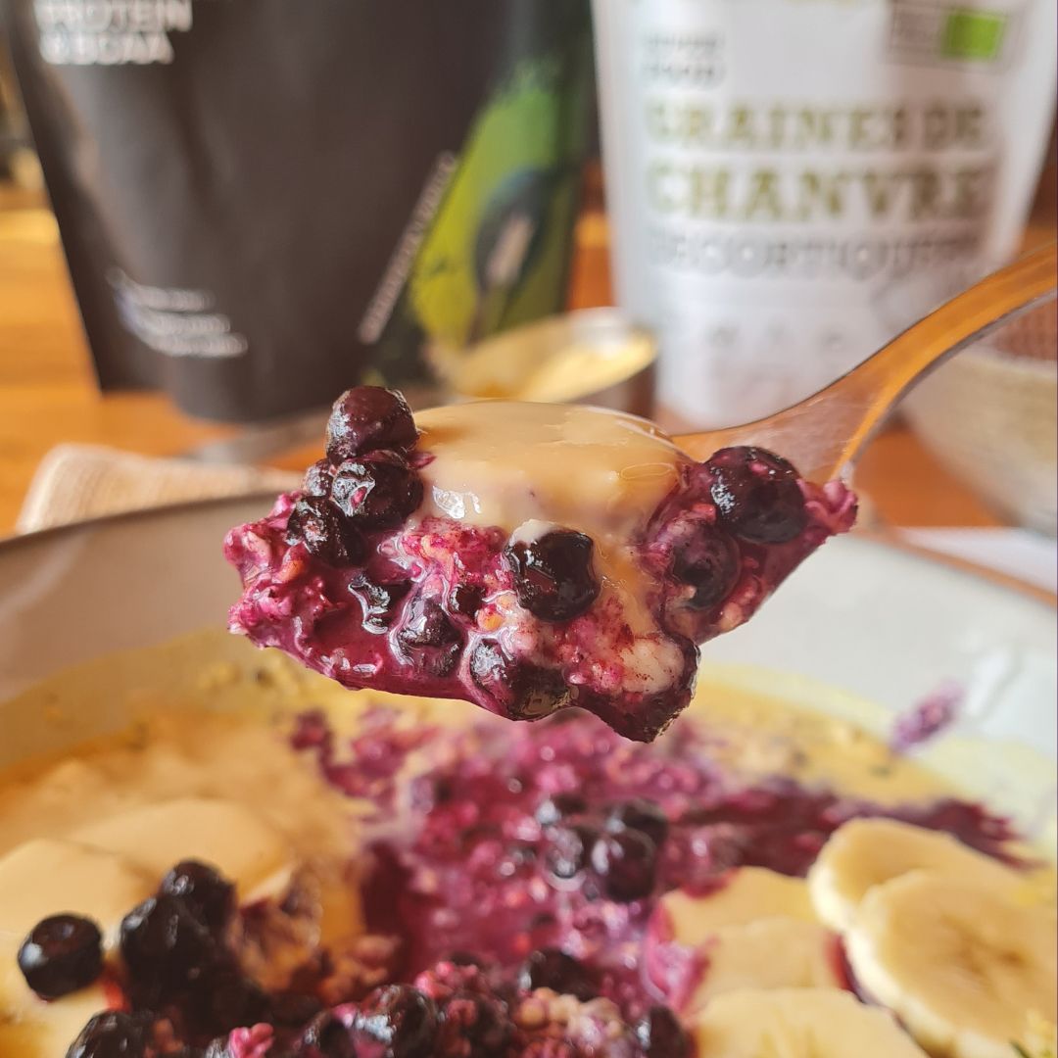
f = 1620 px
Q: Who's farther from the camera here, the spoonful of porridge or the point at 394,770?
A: point at 394,770
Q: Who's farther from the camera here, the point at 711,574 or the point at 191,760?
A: point at 191,760
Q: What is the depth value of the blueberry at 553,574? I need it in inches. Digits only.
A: 6.5
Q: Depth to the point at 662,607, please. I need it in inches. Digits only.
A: 6.9
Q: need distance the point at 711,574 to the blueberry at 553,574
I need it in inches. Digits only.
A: 0.8
